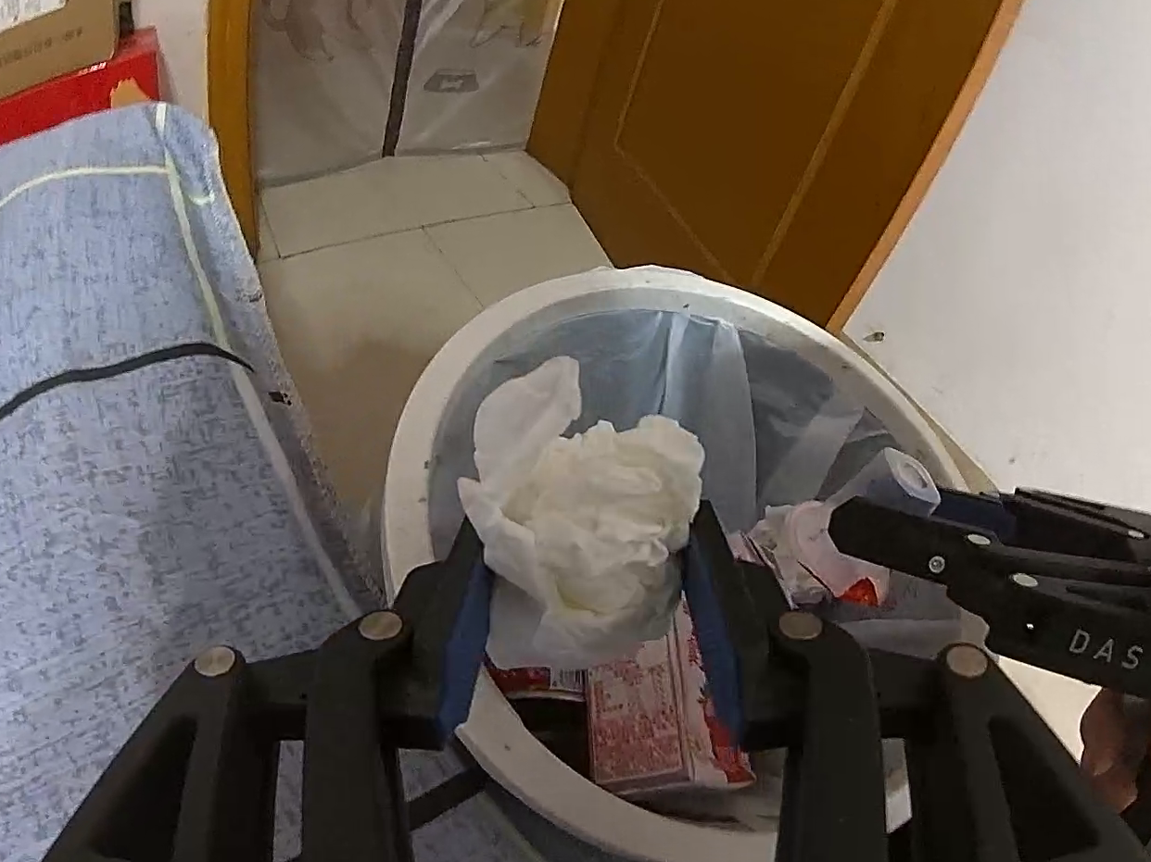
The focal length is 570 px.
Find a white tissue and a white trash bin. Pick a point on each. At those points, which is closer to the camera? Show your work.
White tissue: at (583, 521), depth ≈ 9.7 cm
White trash bin: at (521, 329), depth ≈ 21.8 cm
Depths: 9.7 < 21.8
Answer: white tissue
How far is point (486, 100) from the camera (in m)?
1.322
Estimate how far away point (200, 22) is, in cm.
57.2
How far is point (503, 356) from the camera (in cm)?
21.4
